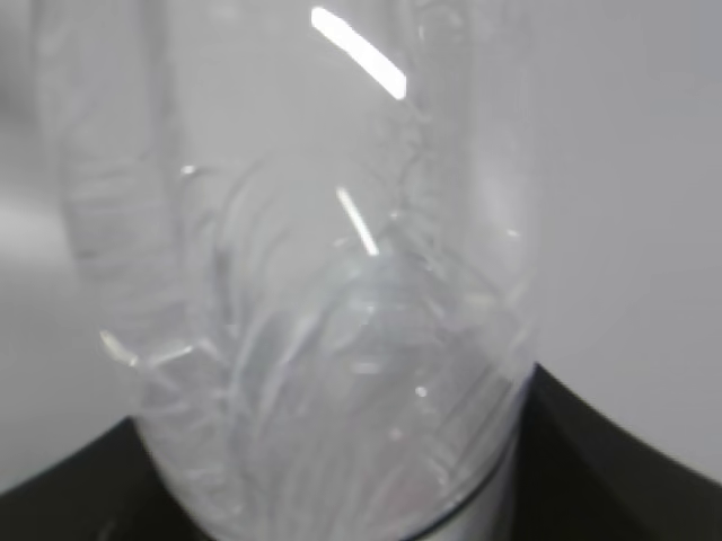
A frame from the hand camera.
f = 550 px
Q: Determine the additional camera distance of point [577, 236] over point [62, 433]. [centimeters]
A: ~9.6 cm
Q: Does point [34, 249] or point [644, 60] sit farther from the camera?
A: point [644, 60]
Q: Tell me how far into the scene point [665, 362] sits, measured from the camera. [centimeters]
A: ~29.9 cm
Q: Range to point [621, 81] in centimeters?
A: ~32.5 cm
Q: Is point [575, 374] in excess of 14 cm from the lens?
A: yes
